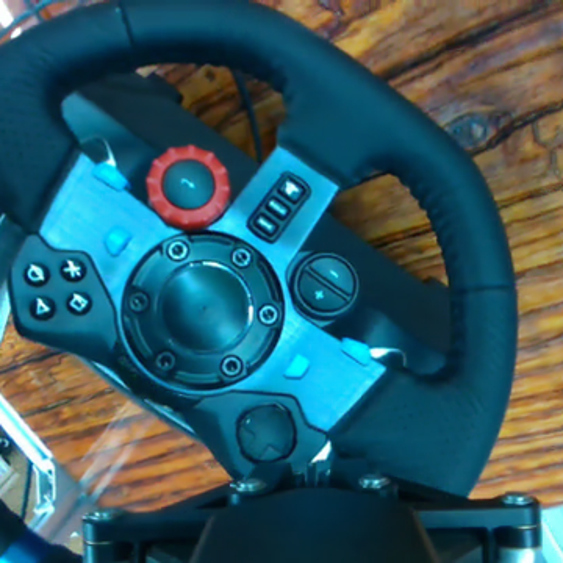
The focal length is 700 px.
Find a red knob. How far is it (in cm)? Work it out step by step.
Location: (188, 177)
Endpoints: (188, 146), (188, 229)
Apparent span = 229 - 146 = 83 px
Real span ~ 3.7 cm
Distance from the camera = focal length * real span / apparent span = 700 * 3.7 / 83 = 31.2 cm
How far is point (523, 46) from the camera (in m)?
0.372
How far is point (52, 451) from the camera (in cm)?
68.7
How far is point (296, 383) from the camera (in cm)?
31.3
